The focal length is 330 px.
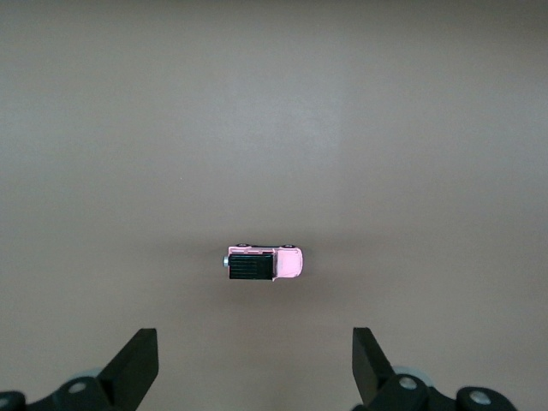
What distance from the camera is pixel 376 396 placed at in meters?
0.098

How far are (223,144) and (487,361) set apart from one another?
623 millimetres

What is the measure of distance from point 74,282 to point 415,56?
716 mm

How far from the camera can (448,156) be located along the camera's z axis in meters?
0.573

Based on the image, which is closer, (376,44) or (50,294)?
(376,44)

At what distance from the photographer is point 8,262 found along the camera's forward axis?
1.931 feet

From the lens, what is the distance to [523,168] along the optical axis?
1.887ft

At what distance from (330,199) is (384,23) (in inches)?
12.11

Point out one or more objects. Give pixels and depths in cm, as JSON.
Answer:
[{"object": "jeep", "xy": [263, 264], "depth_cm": 53.9}]

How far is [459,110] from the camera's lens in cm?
56.6

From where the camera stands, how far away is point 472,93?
0.563 m

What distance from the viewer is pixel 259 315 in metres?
0.599

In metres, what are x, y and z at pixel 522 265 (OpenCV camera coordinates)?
(0.443, 0.100, 0.591)

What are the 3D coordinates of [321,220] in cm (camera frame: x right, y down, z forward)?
(7.9, 2.0, 58.3)

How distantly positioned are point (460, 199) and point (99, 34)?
0.680 meters

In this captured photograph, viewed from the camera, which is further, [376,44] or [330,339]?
[330,339]

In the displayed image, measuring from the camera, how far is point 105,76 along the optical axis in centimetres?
55.9
